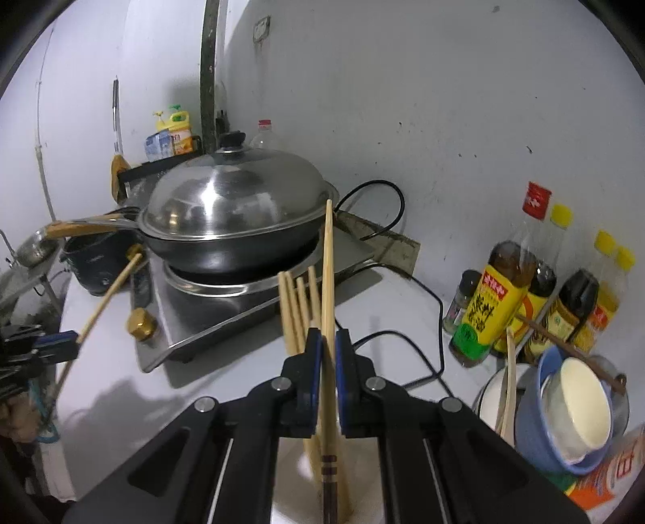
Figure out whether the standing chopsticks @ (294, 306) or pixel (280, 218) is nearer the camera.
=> The standing chopsticks @ (294, 306)
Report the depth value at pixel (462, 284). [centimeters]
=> 31.8 cm
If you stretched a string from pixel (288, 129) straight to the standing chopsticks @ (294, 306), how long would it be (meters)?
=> 0.607 m
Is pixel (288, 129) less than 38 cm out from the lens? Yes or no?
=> No
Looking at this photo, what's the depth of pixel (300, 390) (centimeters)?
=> 7.9 cm
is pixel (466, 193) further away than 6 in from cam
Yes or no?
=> Yes
